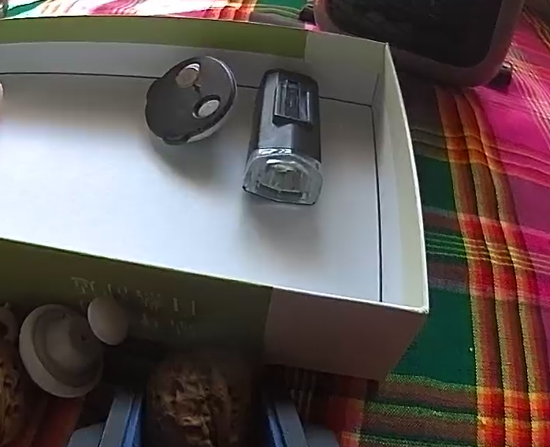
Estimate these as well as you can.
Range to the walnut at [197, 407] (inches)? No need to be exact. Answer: Estimated at 4in.
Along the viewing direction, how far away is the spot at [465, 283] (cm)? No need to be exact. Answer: 16cm, roughly.
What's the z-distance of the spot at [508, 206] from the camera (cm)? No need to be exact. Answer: Roughly 20cm from the viewpoint.
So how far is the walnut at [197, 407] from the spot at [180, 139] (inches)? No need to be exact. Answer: Approximately 5in.
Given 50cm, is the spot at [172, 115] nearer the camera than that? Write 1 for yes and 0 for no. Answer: 1
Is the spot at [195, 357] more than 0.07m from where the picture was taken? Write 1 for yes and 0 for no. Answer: 1
